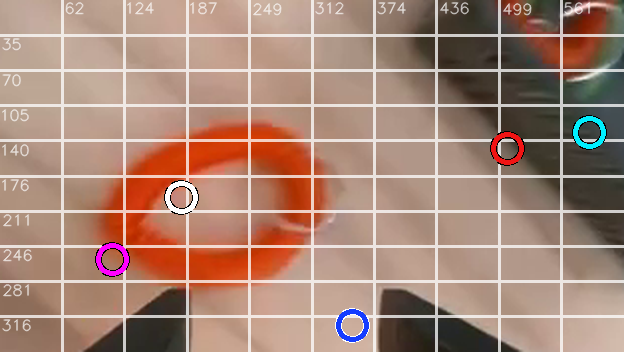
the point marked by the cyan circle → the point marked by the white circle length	10.2 cm
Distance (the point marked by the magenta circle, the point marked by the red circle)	12.8 cm
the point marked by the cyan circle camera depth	16.3 cm
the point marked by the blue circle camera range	19.1 cm
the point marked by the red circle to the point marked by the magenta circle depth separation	5.1 cm
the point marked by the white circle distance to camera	17.0 cm
